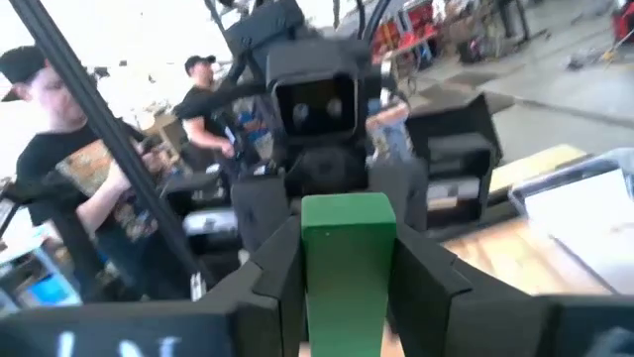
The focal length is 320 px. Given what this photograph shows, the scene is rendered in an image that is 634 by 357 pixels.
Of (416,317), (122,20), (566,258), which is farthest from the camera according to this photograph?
(122,20)

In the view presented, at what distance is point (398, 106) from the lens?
5.917 ft

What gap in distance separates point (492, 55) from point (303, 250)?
5981 mm

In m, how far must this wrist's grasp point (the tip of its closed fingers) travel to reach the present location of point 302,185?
0.066

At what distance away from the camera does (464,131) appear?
2.332 metres

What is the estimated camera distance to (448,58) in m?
5.158

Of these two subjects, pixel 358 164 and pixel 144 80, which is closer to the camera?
pixel 358 164

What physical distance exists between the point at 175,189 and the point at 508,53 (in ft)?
19.415

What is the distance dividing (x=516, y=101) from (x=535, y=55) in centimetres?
159.5

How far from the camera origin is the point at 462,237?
54.3 centimetres

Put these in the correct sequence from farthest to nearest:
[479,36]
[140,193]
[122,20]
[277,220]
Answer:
[479,36]
[122,20]
[140,193]
[277,220]

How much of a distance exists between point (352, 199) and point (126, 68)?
401.8 cm

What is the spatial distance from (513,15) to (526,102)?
2.390m

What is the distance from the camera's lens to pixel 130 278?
72.2 centimetres

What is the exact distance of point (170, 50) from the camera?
338.6cm

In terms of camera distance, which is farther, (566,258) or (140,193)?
(140,193)

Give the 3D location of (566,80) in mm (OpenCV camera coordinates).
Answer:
(2623, -1000, 3285)

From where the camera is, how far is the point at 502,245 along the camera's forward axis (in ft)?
1.583

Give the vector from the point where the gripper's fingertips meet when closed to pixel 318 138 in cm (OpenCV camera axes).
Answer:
(-0.9, -4.0, 7.0)

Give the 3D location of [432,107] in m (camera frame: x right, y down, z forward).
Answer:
(0.954, -0.562, 2.583)

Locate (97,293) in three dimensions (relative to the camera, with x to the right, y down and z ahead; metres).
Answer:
(-0.462, 0.247, 0.669)

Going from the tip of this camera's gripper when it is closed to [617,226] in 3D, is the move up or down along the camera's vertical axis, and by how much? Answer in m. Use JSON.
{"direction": "down", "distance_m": 0.046}

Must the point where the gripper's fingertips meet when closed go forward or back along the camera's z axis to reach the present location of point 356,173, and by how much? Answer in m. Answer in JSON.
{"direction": "forward", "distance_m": 0.067}

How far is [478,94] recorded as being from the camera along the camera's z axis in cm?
231.1

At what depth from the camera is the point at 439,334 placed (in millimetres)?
63

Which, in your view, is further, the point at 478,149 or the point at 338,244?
the point at 478,149

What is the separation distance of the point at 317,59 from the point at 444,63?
19.161 ft
